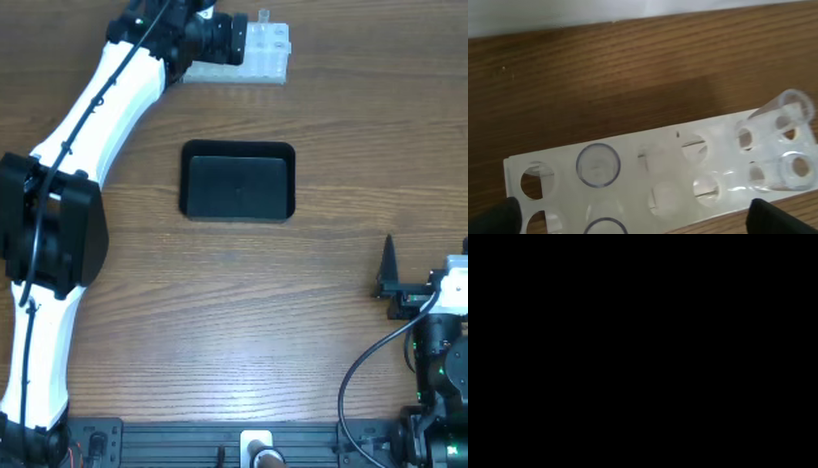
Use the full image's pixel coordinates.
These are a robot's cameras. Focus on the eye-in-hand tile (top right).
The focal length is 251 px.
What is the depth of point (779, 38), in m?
0.29
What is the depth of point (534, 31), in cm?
24.9
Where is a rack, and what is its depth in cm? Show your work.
Pixel: (661, 185)
Endpoints: (654, 129), (678, 228)
Size in pixels = sqrt((678 - 654)^2 + (228 - 129)^2) = 102 px
True size ≈ 5.4 cm
Depth = focal length * true size / size in pixels = 251 * 5.4 / 102 = 13.3 cm
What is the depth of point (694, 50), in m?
0.27
